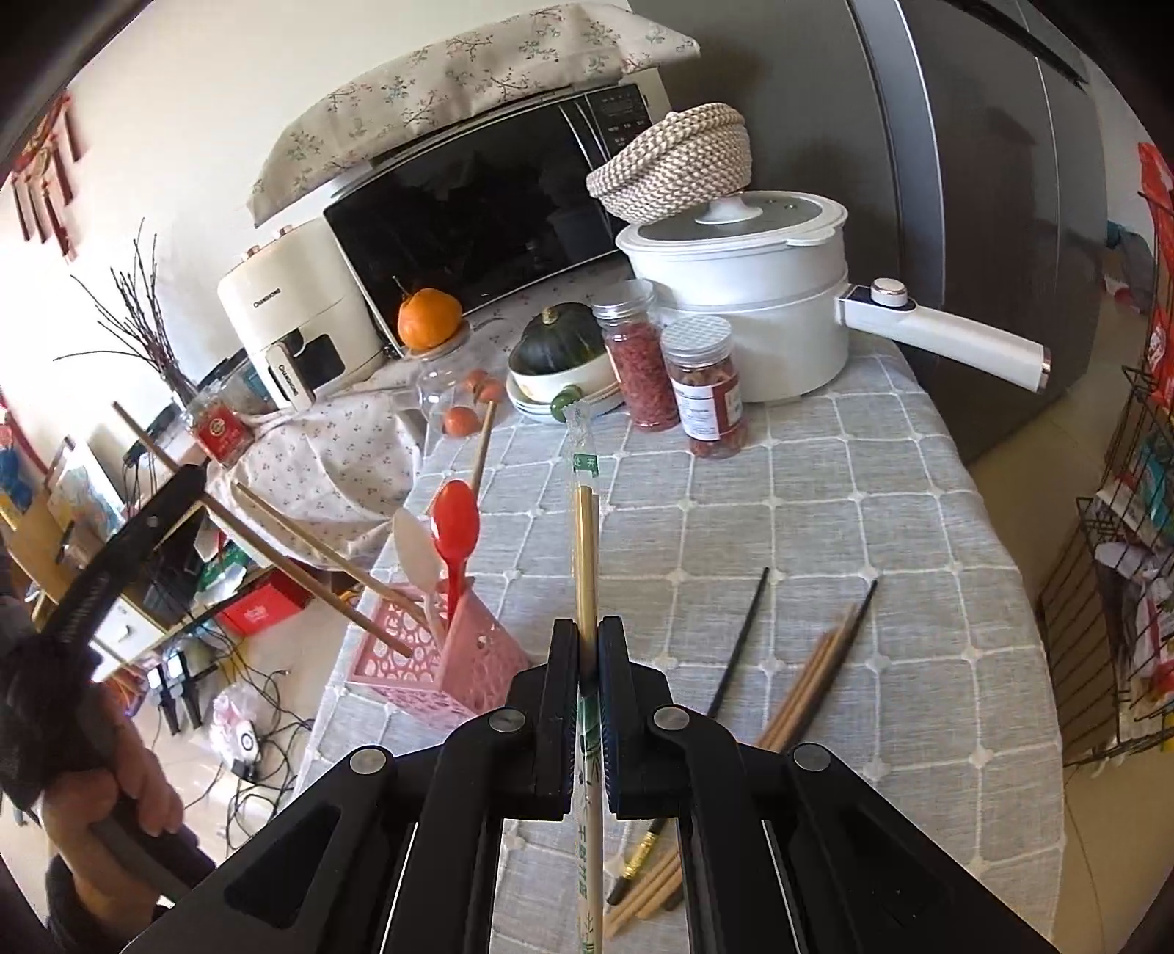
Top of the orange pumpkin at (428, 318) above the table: 188 millimetres
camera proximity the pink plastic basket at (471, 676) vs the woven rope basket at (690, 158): The pink plastic basket
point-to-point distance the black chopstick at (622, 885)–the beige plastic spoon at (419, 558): 223 millimetres
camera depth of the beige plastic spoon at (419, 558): 243 millimetres
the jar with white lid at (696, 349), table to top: 115 millimetres
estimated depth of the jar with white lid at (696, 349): 319 millimetres
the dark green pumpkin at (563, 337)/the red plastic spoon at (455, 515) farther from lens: The dark green pumpkin
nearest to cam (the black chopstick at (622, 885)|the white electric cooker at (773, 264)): The black chopstick
